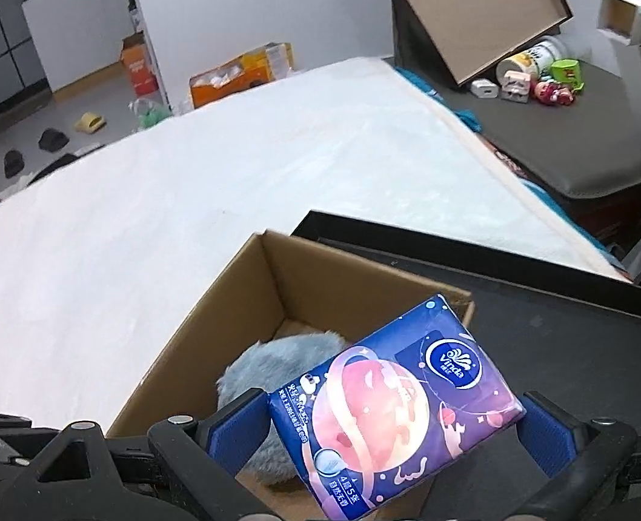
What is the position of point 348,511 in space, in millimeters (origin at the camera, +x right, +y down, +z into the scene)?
(5, 65, 104)

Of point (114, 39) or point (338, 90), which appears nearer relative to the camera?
point (338, 90)

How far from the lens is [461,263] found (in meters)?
0.37

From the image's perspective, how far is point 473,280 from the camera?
0.37 meters

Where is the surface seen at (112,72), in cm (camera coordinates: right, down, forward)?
(-126.4, -111.0, 231.4)

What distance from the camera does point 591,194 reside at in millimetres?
465

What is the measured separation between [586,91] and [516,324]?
0.58m

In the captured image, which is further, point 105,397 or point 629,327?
point 105,397

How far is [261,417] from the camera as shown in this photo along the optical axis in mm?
122

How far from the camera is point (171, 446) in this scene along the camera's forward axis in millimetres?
81

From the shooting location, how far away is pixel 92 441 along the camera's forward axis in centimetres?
8.1

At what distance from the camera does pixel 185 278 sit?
439 mm

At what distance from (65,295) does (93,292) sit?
0.144 feet

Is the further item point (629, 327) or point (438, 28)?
point (438, 28)

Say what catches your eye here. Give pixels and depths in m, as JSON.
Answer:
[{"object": "tissue pack", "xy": [397, 409], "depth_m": 0.115}]

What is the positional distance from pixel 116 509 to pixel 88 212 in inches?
23.49

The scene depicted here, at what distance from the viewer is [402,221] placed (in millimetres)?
439

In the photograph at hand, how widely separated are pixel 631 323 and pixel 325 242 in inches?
11.25
